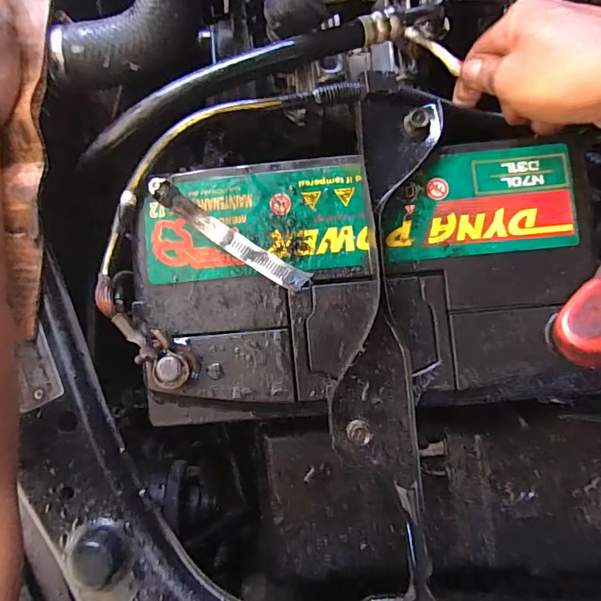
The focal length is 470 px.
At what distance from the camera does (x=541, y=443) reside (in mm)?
348

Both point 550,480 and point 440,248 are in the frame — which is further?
point 550,480

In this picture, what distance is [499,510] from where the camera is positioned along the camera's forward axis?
34.6cm

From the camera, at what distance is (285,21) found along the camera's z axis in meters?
0.341

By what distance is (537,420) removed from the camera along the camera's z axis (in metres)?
0.350

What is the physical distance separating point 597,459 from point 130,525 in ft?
1.084

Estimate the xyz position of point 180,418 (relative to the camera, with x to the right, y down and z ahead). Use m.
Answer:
(-0.081, 0.080, 0.315)

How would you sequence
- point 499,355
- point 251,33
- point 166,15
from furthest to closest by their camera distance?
point 251,33 → point 166,15 → point 499,355

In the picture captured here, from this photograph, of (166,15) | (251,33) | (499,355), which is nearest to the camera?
(499,355)

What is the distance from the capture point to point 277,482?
14.27 inches

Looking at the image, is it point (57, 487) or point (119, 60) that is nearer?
point (57, 487)

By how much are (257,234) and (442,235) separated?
0.119 meters

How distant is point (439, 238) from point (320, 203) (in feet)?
0.260

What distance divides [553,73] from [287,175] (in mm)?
161

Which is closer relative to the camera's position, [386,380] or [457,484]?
[386,380]

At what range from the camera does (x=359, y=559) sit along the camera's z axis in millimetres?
353

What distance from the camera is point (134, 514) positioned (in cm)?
31.2

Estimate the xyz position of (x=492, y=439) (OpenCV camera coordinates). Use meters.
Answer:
(0.141, 0.102, 0.350)

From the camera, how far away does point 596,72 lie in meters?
0.247

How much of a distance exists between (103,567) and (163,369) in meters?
0.135

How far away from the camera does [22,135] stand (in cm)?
33.0

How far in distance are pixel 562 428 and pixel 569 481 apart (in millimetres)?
37

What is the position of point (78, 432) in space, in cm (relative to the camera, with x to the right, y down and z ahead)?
(-15.2, 9.0, 31.6)
